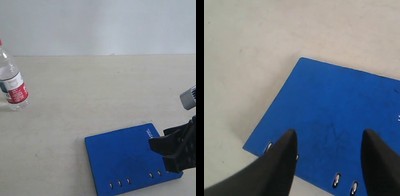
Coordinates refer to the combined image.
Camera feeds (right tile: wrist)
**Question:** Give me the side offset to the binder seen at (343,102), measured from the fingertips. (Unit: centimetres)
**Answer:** Right: 1.9 centimetres

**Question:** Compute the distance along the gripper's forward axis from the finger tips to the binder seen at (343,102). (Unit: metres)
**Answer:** Around 0.133 metres

